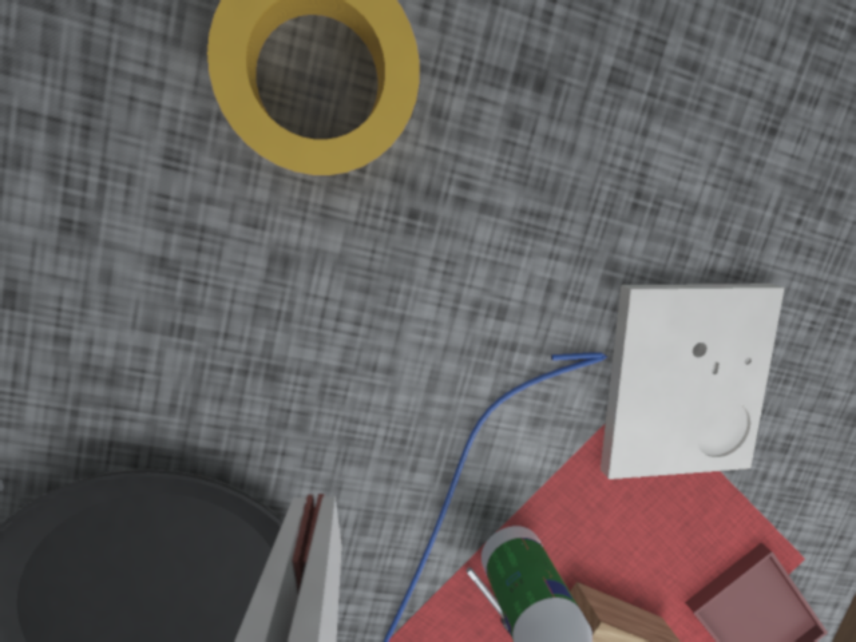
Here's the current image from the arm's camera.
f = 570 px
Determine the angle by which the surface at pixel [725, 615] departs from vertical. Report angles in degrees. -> 90°
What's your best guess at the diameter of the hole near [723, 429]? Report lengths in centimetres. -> 5.1 centimeters
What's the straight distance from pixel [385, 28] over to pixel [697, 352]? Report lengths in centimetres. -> 33.3 centimeters
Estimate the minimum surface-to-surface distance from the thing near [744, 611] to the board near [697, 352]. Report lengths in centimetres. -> 9.5 centimeters
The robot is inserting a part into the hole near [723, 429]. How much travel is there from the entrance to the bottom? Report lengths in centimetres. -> 0.4 centimeters
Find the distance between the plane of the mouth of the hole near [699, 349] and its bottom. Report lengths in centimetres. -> 1.0 centimeters
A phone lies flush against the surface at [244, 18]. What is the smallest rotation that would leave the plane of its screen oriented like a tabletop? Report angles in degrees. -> 0°
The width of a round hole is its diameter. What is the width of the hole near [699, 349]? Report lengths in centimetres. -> 1.3 centimeters
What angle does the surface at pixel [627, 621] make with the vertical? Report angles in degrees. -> 0°
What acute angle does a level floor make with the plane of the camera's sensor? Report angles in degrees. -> 18°
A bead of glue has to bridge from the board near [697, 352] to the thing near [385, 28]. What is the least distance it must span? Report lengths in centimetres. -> 20.4 centimeters
